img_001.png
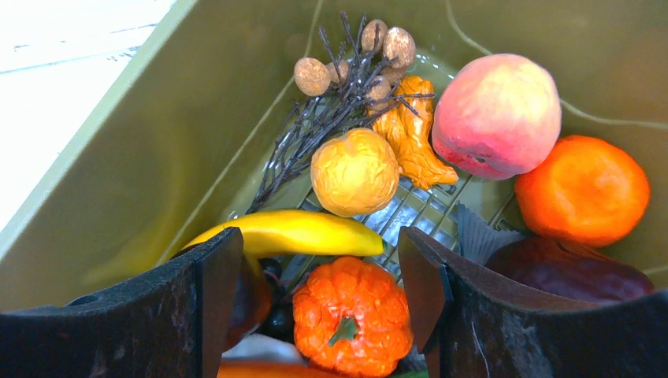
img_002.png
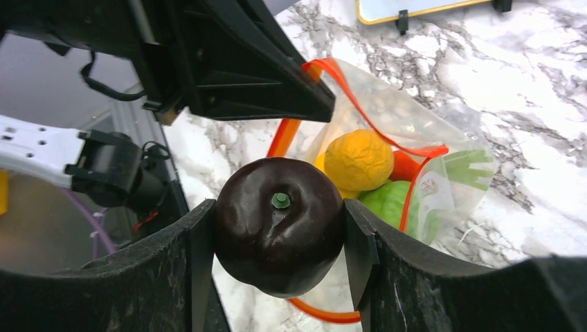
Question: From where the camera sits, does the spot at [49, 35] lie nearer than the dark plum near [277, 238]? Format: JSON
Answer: {"estimate": false}

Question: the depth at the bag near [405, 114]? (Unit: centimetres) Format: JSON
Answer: {"estimate_cm": 42.6}

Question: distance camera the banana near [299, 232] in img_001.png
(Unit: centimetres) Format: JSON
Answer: {"estimate_cm": 22.3}

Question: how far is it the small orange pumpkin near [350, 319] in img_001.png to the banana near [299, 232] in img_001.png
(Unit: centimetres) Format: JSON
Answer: {"estimate_cm": 6.2}

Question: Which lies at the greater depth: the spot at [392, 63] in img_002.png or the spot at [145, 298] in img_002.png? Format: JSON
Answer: {"estimate": "spot at [392, 63] in img_002.png"}

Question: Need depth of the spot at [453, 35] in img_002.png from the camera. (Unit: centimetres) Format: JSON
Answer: {"estimate_cm": 46.9}

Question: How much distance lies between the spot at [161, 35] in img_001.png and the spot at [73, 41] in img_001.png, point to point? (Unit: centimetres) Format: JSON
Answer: {"estimate_cm": 26.0}

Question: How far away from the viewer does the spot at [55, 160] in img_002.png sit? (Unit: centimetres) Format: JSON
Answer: {"estimate_cm": 34.6}

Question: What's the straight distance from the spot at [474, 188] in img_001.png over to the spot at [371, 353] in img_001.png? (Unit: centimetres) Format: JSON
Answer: {"estimate_cm": 14.3}

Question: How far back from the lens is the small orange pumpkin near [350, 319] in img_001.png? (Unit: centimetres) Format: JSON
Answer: {"estimate_cm": 20.3}

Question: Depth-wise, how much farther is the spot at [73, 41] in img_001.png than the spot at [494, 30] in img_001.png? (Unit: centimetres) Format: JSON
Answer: {"estimate_cm": 9.6}

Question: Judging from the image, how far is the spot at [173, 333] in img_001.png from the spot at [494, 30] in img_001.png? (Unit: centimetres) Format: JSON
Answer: {"estimate_cm": 22.8}

